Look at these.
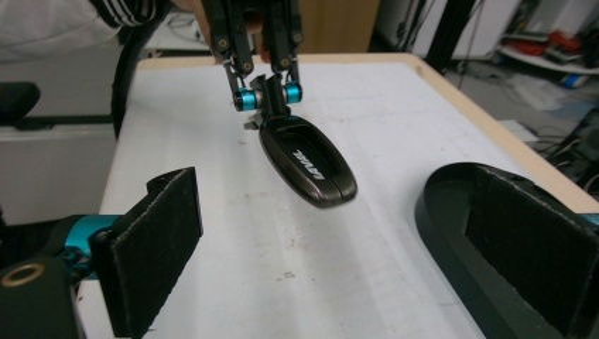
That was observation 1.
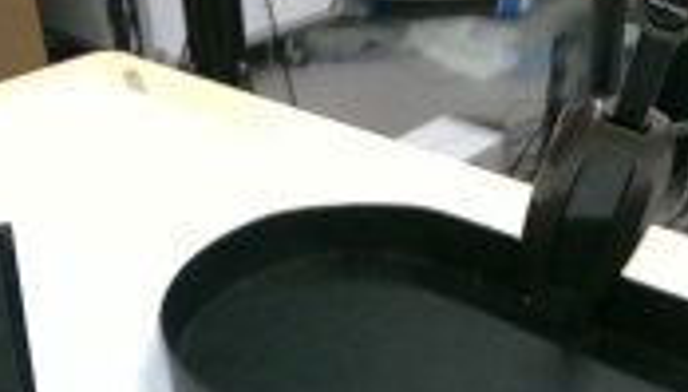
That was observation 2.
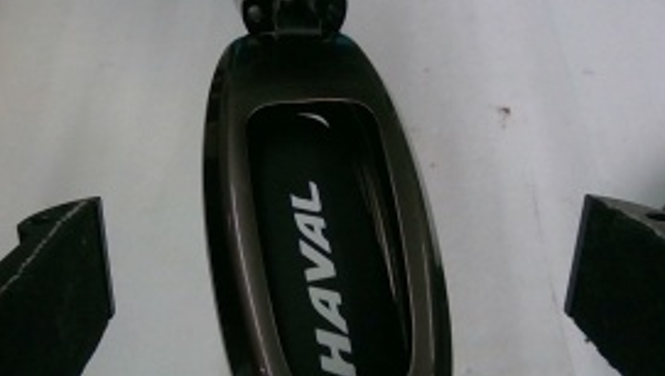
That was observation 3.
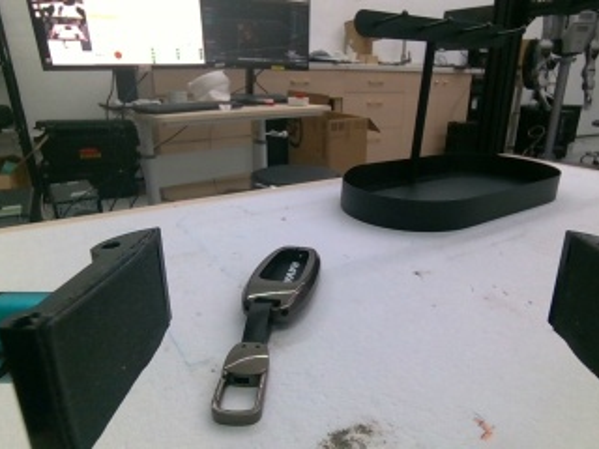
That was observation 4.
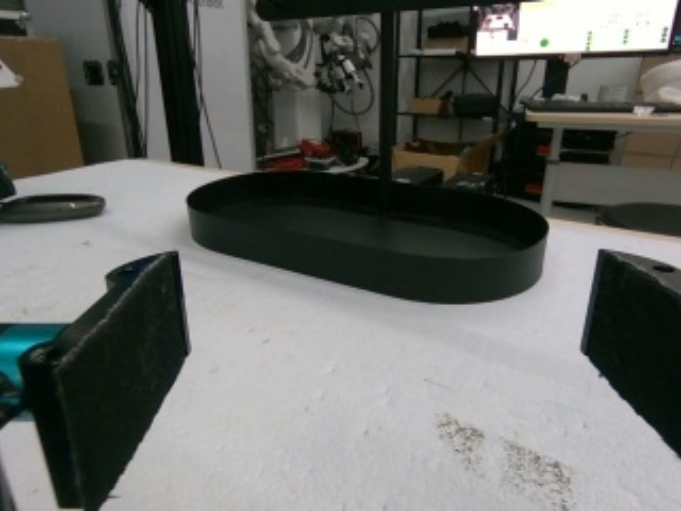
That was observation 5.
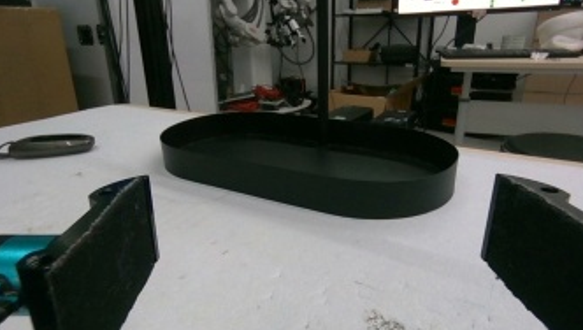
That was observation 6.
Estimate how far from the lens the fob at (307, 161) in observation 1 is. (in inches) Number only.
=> 7.1
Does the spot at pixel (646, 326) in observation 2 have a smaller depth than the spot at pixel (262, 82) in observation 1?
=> no
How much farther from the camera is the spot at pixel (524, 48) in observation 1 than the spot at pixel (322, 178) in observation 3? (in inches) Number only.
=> 88.0
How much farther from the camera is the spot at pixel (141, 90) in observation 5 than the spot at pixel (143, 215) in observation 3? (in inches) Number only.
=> 56.2
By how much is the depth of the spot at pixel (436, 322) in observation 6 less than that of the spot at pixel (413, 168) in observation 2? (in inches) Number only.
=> 14.9
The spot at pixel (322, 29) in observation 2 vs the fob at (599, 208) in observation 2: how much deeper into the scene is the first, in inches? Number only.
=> 97.2
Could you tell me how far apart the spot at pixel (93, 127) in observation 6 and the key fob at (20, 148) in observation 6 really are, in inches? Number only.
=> 5.7
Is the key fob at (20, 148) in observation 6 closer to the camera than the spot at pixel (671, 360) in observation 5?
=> no
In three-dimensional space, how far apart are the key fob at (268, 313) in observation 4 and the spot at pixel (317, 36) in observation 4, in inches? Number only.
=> 115.4
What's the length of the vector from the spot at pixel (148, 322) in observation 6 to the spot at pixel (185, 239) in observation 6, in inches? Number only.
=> 3.1
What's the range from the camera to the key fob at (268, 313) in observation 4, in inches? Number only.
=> 8.6
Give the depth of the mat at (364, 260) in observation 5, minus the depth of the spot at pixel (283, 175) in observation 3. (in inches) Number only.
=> 7.3
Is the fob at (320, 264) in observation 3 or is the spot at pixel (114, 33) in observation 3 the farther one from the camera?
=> spot at pixel (114, 33) in observation 3
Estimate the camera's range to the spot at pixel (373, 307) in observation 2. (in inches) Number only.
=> 15.6
